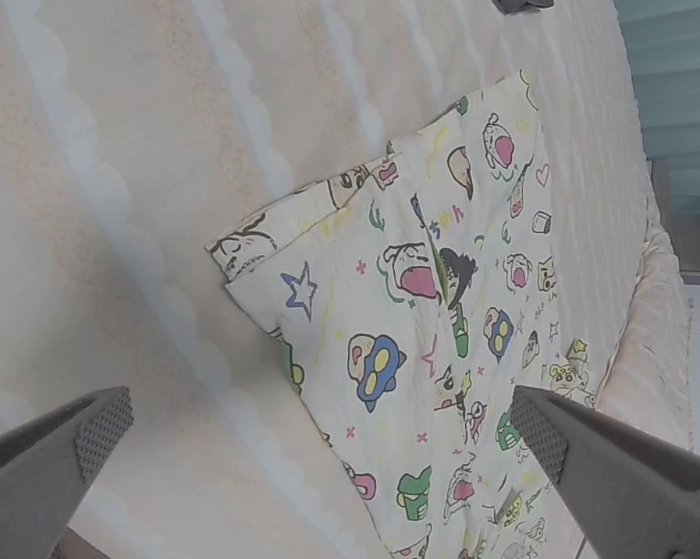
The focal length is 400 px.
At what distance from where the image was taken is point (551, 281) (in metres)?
0.446

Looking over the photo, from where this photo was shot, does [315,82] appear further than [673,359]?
No

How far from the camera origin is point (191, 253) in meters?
0.164

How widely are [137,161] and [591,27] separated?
0.848 metres

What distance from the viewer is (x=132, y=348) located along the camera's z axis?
0.152m

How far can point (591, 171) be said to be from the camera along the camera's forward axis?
1.901 ft

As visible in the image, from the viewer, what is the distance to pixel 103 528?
0.151 m

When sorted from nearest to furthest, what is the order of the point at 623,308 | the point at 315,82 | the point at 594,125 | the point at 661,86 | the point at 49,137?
the point at 49,137, the point at 315,82, the point at 594,125, the point at 623,308, the point at 661,86

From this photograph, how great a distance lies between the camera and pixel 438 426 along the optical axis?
0.296 metres

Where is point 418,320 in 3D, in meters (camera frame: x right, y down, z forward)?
(0.043, 0.027, 0.260)

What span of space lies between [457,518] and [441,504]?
4.9 cm

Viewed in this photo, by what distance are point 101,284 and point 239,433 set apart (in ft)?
0.322

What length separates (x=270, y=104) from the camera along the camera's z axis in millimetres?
180

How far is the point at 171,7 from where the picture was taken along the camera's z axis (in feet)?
0.451

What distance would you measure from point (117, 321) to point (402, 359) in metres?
0.170

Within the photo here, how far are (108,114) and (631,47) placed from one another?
1.677m

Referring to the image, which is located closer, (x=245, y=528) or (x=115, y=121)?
(x=115, y=121)

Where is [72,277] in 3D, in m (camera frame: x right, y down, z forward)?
(-0.102, 0.003, 0.132)

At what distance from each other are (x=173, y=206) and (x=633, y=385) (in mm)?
912

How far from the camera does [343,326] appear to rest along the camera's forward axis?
0.219m

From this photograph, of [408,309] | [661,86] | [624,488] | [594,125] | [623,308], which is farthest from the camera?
[661,86]

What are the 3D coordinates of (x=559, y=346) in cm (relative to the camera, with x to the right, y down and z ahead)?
(26.5, 9.2, 49.5)

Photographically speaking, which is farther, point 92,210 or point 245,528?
point 245,528
